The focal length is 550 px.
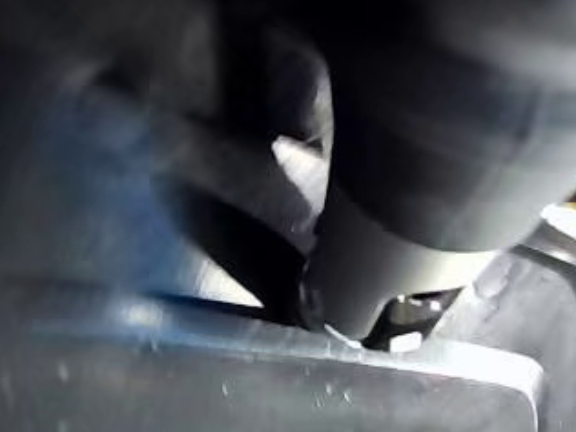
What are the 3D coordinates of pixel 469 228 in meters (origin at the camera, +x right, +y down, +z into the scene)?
(0.024, 0.002, 0.073)

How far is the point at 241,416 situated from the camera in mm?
109

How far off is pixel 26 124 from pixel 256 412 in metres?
0.068

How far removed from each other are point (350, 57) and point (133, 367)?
6.7 centimetres

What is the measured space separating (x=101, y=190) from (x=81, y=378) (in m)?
0.032

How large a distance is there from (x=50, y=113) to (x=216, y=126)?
2.8 centimetres

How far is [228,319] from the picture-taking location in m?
0.106

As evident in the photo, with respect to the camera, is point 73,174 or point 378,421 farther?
point 378,421

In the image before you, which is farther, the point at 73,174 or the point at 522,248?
the point at 522,248

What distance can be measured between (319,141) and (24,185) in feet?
0.173

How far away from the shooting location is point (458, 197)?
0.226 ft

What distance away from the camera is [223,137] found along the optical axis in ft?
0.327

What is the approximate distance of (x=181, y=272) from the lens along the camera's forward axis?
100 millimetres

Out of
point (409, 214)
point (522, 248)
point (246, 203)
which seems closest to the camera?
point (409, 214)

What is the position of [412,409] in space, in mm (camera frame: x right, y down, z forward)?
(30, 46, 135)

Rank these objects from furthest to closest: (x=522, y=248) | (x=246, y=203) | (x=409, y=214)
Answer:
(x=522, y=248) → (x=246, y=203) → (x=409, y=214)

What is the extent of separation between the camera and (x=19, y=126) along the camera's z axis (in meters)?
0.085

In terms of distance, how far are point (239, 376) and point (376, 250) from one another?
0.142 feet

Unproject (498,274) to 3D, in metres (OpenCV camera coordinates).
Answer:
(0.055, 0.015, 0.146)

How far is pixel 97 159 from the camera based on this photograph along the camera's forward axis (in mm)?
92

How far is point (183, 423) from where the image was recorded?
0.104 m

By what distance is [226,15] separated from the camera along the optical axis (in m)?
0.096
